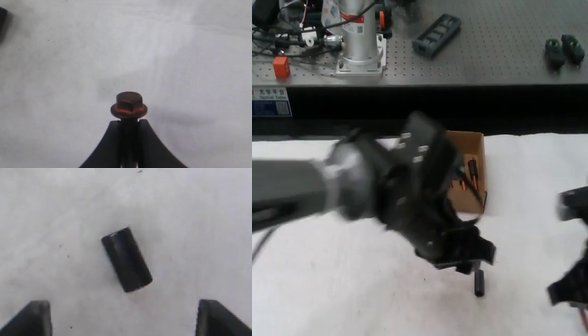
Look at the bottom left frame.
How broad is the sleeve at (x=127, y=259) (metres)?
It measures about 0.020 metres.
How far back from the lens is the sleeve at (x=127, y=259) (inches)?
It's roughly 8.5 inches from the lens.
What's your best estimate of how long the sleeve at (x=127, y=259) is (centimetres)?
Roughly 3.9 centimetres at its longest.
